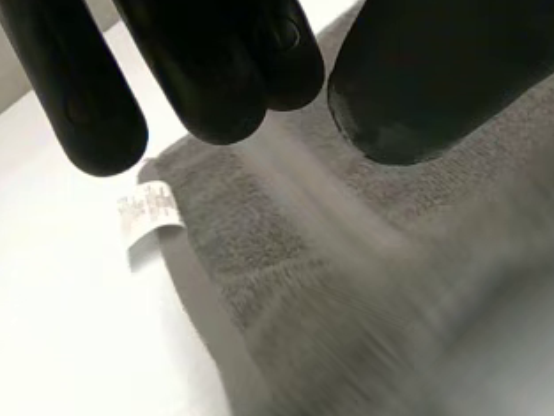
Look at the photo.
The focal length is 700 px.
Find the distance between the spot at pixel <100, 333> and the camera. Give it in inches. Roughly 16.8 inches
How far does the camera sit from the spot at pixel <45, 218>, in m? Roughly 0.569 metres
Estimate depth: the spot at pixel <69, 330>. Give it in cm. Roughly 44.7 centimetres
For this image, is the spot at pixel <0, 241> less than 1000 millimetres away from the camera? Yes
